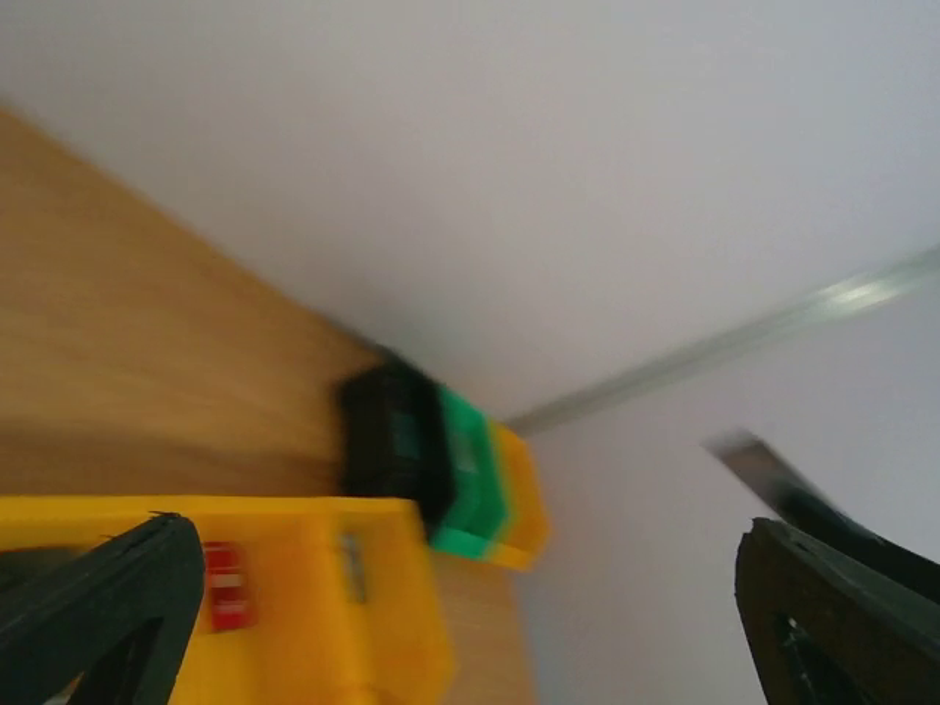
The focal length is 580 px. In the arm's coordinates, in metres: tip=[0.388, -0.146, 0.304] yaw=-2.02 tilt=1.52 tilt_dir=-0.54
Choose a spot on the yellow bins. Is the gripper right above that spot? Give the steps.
Yellow bins: at (295, 646)
Going straight down, the gripper lands: left of the image
Offset right in the image ≈ 0.186 m
Offset up in the image ≈ 0.148 m
Image right, in the arm's axes = (cos(yaw), sin(yaw)) = (cos(-2.02), sin(-2.02)) = (-0.434, -0.901)
Image up, in the arm's axes = (-sin(yaw), cos(yaw)) = (0.901, -0.434)
Move = offset right · image right + offset up · image up = 0.186 · (-0.434, -0.901) + 0.148 · (0.901, -0.434) = (0.053, -0.232) m
New position = tip + move = (0.388, -0.146) + (0.053, -0.232) = (0.441, -0.378) m
Distance to move = √(0.053² + (-0.232)²) = 0.238 m
Lined up (within 0.02 m)? 0.238 ≥ 0.02, so no
